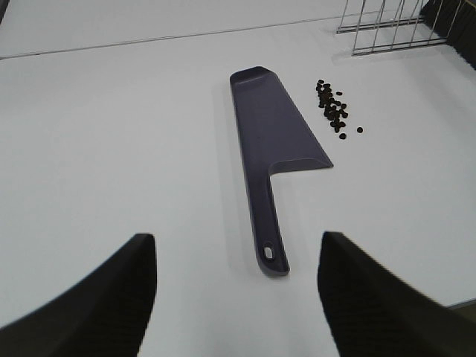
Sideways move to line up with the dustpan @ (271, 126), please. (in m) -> Taken left-right from the claw, the dustpan @ (271, 126) is located 0.055 m to the right.
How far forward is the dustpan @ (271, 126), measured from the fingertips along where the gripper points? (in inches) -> Moving straight along its axis, the tool tip reaches the level of the dustpan @ (271, 126) after 15.4 in.
